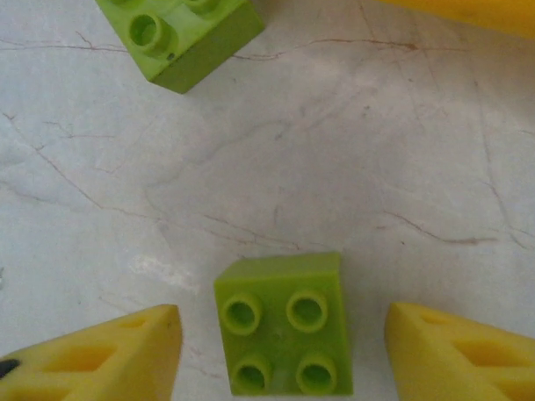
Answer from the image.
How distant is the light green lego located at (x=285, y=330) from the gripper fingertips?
~0.3in
